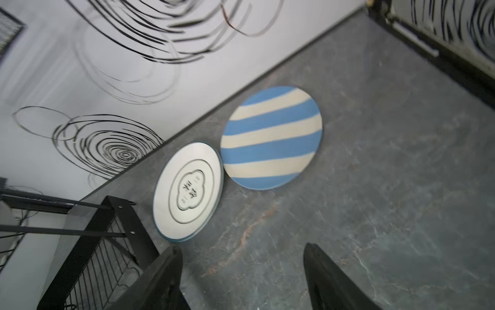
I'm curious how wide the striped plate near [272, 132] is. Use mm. About 197 mm
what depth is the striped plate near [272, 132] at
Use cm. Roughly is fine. About 33 cm
